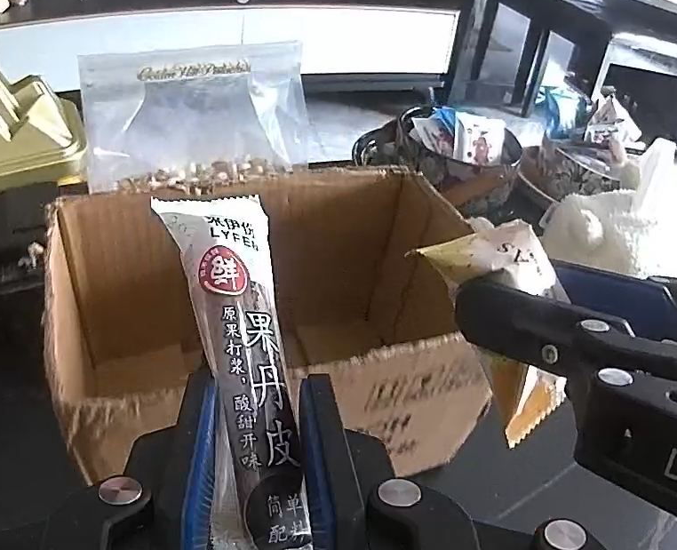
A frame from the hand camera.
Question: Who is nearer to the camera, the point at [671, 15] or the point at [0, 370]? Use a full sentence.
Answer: Weighing the point at [671, 15] against the point at [0, 370] for camera distance, the nearer is the point at [0, 370].

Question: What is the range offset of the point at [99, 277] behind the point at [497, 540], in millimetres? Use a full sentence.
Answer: Measured from the camera, the point at [99, 277] sits behind the point at [497, 540] by 243 mm.

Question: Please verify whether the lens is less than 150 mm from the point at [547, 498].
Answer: no

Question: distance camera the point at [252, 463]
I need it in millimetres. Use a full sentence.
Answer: Relative to the camera, the point at [252, 463] sits at a depth of 111 mm.

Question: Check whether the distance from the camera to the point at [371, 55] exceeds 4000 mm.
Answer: no

